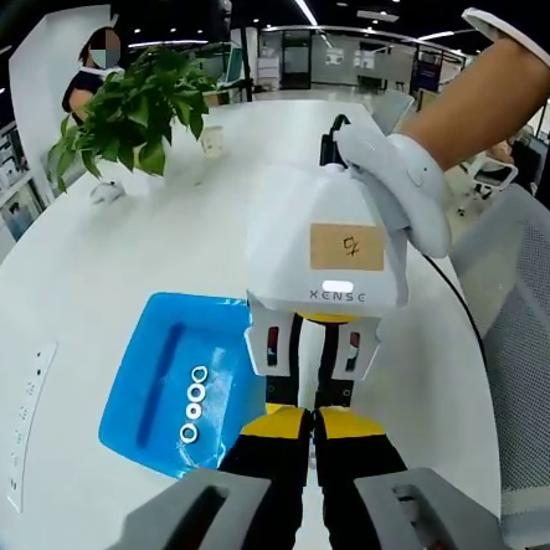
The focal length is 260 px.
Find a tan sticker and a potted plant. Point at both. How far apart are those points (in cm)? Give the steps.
Tan sticker: at (339, 246), depth ~ 8.7 cm
Potted plant: at (133, 112), depth ~ 28.2 cm
Difference across the image ~ 41.4 cm
Depth difference = 28.2 - 8.7 = 19.5 cm
Total distance = sqrt(difference across the image**2 + depth difference**2) = sqrt(41.4**2 + 19.5**2) = 45.8 cm
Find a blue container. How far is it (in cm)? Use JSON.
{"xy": [183, 333], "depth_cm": 26.8}
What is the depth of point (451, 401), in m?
0.225
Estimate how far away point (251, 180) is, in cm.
50.5
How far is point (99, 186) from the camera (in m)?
0.462
